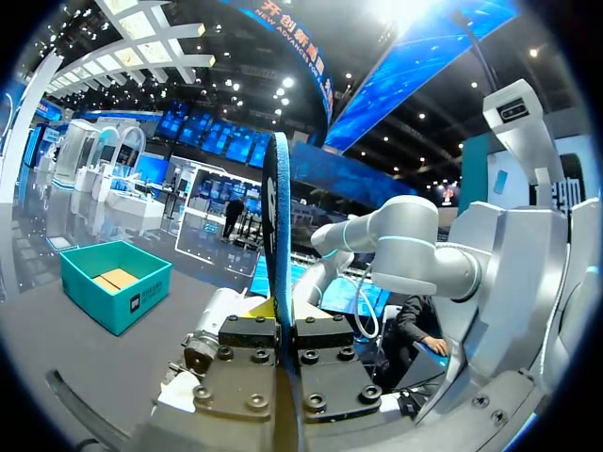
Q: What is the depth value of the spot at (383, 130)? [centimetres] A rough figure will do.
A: 521 cm
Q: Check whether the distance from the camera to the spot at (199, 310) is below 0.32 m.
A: no
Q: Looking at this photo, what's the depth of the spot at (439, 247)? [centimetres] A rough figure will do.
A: 32 cm
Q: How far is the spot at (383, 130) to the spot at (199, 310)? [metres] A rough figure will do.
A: 6.40 m
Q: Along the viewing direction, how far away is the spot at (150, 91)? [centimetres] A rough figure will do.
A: 461 cm
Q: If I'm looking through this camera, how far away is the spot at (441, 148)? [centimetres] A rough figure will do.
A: 465 cm
